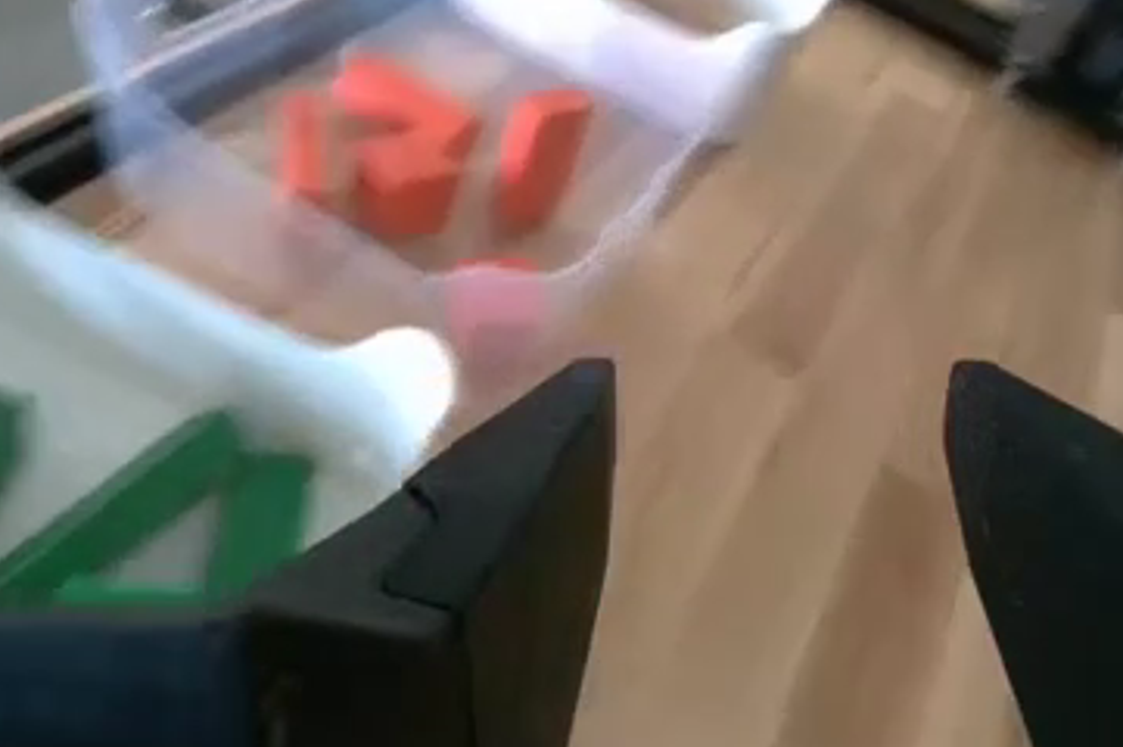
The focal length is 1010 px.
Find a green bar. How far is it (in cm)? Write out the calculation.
Pixel: (259, 524)
Edge pixels: (218, 516), (303, 535)
Apparent size = sqrt((303 - 218)**2 + (535 - 516)**2) = 87 px
Real size ~ 2.5 cm
Distance from the camera = focal length * real size / apparent size = 1010 * 2.5 / 87 = 29.0 cm
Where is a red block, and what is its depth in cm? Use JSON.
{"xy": [545, 135], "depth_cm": 41.4}
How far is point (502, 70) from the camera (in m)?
0.526
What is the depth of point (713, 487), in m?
0.380
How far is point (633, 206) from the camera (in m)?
0.482
